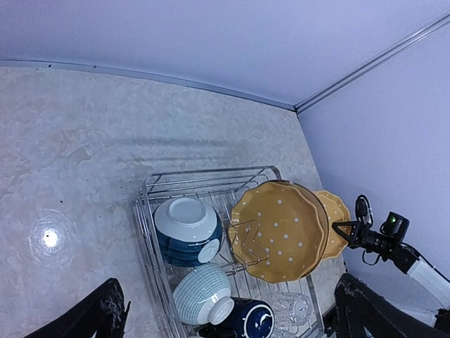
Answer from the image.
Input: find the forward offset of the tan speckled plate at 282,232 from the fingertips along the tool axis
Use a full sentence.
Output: Ignoring sideways offset, the tan speckled plate at 282,232 is ahead of the fingertips along the tool axis by 29.0 centimetres.
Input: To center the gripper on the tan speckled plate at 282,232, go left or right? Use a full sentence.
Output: In the photo, the tan speckled plate at 282,232 is found to the right of the gripper.
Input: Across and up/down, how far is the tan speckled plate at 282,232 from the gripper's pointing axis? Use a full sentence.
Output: To line the gripper up with the tan speckled plate at 282,232 in its own frame, it should move 10.7 centimetres right and 21.8 centimetres down.
